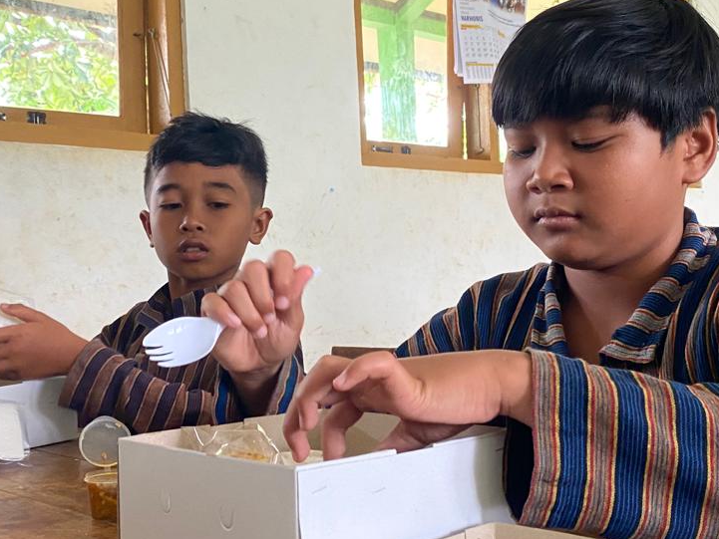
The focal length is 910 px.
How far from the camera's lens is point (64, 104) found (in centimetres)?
205

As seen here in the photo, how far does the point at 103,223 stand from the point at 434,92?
4.46ft

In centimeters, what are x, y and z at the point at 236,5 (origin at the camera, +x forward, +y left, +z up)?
(229, 31, 67)

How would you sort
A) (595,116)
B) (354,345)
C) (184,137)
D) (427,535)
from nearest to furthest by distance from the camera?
1. (427,535)
2. (595,116)
3. (184,137)
4. (354,345)

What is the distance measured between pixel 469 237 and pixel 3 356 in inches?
76.8

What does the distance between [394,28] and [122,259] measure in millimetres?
1286

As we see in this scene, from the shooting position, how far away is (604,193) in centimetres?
84

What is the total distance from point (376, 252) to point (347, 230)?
13cm

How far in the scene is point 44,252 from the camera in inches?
76.8

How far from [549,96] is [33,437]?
82 centimetres

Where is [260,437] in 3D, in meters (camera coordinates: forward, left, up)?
(0.73, 0.08, -0.14)

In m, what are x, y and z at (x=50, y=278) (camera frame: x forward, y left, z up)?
(1.96, 0.67, -0.02)

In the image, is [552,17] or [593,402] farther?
[552,17]

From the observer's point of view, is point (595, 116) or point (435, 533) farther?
point (595, 116)

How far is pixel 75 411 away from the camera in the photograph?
128 cm

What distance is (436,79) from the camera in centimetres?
302

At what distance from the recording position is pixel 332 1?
2.54 metres

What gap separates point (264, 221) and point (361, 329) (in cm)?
102

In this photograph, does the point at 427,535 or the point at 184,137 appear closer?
the point at 427,535

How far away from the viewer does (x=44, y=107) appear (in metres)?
2.02

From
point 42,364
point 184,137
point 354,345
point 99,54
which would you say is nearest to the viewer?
point 42,364

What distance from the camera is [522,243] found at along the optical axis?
3.20m

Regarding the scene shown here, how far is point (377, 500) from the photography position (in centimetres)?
55
